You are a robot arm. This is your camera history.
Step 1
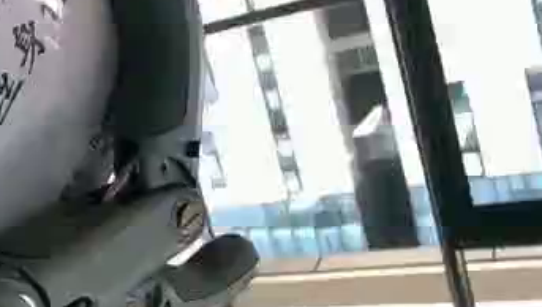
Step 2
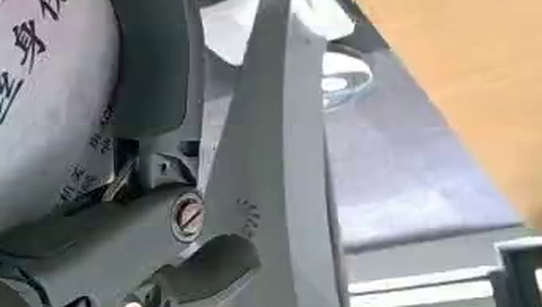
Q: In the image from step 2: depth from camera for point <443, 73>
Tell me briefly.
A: Along the camera's viewing axis, point <443, 73> is 0.34 metres out.
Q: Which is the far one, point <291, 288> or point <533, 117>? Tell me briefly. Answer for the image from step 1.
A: Between point <291, 288> and point <533, 117>, the one lying at greater depth is point <291, 288>.
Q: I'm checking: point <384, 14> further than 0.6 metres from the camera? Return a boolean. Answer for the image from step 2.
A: False
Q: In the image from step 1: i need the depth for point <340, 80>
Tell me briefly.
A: Measured from the camera, point <340, 80> is 3.63 metres away.
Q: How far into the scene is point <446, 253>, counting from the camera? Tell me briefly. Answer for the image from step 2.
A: Relative to the camera, point <446, 253> sits at a depth of 3.48 metres.
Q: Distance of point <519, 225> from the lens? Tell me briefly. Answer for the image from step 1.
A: Point <519, 225> has a depth from the camera of 3.36 metres.
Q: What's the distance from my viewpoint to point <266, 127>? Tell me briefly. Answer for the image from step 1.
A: Point <266, 127> sits 3.81 metres from the camera.
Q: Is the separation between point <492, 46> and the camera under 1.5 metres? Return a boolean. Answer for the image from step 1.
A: False
